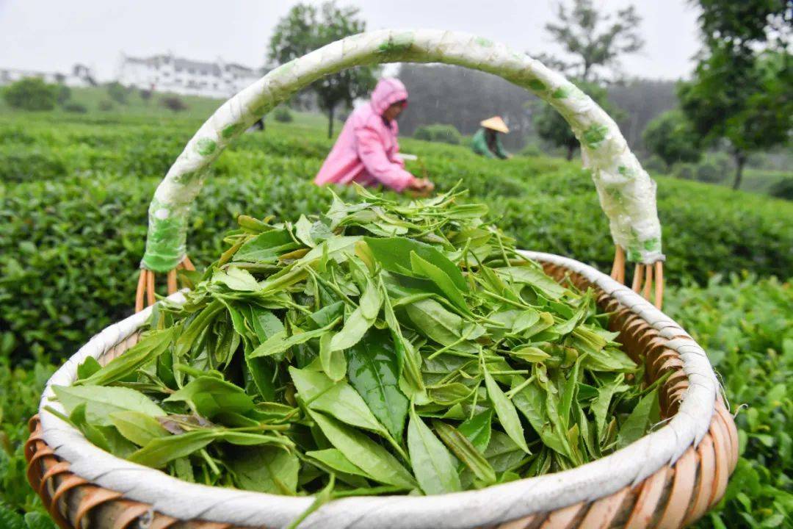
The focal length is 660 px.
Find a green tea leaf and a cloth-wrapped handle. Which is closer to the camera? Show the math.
Green tea leaf: at (105, 402), depth ≈ 34.2 cm
Cloth-wrapped handle: at (415, 45), depth ≈ 44.0 cm
Depths: 34.2 < 44.0
Closer to the camera: green tea leaf
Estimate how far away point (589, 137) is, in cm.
46.7
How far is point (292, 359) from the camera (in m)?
0.371
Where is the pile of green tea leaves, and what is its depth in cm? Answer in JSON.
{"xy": [368, 360], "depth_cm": 35.9}
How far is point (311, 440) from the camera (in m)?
0.349
